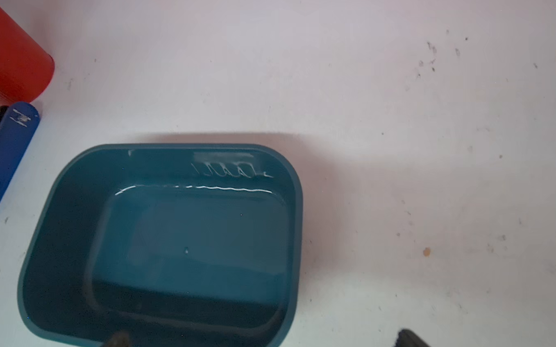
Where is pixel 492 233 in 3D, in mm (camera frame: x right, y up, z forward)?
(200, -53, 259)

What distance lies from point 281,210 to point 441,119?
202mm

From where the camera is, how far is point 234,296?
262mm

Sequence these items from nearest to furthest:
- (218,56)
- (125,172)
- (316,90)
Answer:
1. (125,172)
2. (316,90)
3. (218,56)

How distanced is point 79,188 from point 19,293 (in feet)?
0.329

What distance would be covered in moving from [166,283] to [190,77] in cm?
25.8

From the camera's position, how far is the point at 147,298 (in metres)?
0.272

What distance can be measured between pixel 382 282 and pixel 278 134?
7.35 inches

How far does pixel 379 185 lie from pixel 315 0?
285 mm

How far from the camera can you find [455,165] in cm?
29.1

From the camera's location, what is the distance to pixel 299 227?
8.67 inches

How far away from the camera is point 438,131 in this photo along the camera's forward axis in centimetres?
30.9

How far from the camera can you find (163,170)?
0.981 feet

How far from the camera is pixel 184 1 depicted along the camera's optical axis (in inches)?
18.21

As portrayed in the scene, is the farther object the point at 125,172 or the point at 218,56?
the point at 218,56

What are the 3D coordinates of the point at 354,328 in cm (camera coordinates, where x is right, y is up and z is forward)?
(6.7, -12.7, 23.6)

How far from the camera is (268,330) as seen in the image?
0.242 meters

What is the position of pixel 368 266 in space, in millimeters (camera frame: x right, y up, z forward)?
(85, -83, 257)

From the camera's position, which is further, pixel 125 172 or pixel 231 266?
pixel 125 172

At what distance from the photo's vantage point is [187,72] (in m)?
0.397

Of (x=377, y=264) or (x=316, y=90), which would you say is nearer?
(x=377, y=264)

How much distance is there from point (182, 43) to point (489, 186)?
428 mm

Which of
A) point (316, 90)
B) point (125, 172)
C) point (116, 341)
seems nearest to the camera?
point (116, 341)
